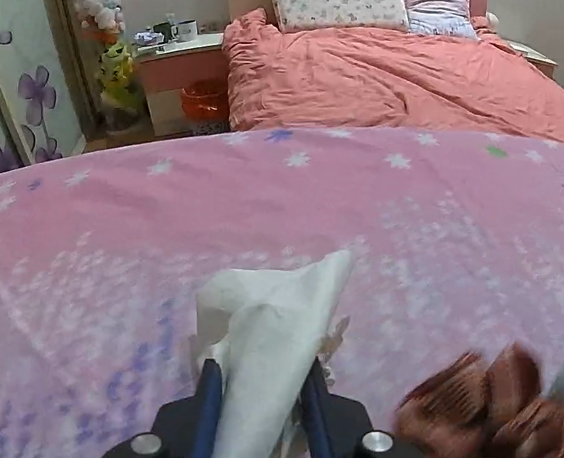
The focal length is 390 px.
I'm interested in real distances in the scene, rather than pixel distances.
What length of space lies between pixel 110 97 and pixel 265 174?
1.888 metres

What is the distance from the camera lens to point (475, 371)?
126 millimetres

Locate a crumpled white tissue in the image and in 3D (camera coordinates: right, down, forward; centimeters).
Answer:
[275,328], at (-0.2, 3.0, 11.3)

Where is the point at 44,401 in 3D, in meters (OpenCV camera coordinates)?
(-0.116, 0.080, 0.148)

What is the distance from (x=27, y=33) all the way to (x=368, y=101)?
1438 millimetres

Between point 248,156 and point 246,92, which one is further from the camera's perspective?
point 246,92

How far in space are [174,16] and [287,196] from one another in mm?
1941

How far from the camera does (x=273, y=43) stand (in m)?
1.397

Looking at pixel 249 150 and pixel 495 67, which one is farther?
pixel 495 67

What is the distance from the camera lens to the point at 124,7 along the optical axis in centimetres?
166.7

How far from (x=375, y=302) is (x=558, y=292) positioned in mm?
124

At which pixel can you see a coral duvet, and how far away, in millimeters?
[422,83], 1162 millimeters

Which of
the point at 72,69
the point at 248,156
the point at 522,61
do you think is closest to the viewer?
the point at 248,156

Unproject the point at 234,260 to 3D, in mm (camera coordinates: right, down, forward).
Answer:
(-27, 18, 217)

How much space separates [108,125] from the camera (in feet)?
6.334

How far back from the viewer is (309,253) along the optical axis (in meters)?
0.219

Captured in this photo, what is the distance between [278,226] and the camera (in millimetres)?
238

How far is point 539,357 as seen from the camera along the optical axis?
0.526 ft

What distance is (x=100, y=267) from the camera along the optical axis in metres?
0.215

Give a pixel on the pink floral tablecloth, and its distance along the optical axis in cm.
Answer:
(46, 259), 22.3 cm
